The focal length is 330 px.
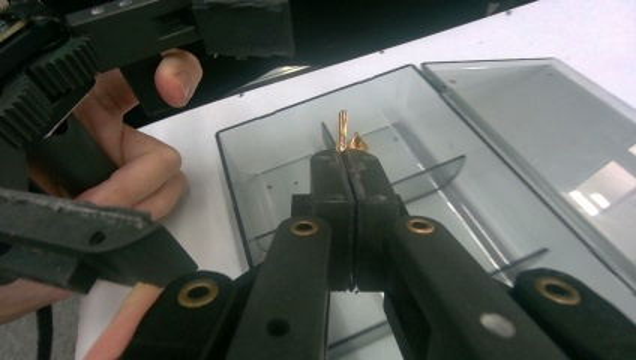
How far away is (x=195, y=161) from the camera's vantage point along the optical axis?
9.09 inches

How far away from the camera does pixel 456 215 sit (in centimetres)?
17.9

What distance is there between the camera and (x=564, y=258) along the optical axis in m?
0.132

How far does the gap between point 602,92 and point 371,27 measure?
0.609 ft

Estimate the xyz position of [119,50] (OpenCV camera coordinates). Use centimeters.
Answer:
(-7.4, -4.8, 12.1)

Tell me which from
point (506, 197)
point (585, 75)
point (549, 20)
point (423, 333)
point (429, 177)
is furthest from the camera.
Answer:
point (549, 20)

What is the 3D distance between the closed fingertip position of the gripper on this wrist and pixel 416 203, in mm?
88

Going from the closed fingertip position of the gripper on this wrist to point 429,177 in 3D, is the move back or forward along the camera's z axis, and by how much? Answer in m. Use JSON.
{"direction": "forward", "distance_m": 0.064}

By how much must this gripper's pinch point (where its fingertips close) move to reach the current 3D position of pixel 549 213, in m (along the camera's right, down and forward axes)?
(0.085, 0.007, 0.018)

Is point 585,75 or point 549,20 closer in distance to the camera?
point 585,75

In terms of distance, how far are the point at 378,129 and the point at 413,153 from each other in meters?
0.030

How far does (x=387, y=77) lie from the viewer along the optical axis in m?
0.196

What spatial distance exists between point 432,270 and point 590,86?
24.8 centimetres

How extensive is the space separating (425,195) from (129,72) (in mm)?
159

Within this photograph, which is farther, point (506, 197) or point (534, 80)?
point (534, 80)

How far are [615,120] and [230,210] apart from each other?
24.9 cm

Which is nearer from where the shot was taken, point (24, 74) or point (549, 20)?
point (24, 74)

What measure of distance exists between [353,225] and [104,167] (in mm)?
134

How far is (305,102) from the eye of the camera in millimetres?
189

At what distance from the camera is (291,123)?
19.6cm

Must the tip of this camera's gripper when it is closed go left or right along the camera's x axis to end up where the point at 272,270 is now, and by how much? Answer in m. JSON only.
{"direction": "left", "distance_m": 0.017}

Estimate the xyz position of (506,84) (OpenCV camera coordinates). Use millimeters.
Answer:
(136, -68, 233)

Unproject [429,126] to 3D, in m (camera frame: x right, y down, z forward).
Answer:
(0.069, -0.033, 0.201)

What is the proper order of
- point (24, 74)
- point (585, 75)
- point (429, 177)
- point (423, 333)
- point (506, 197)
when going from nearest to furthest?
point (423, 333), point (24, 74), point (506, 197), point (429, 177), point (585, 75)

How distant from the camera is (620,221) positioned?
16.7 cm

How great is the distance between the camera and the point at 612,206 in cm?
17.2

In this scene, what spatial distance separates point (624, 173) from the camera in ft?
0.597
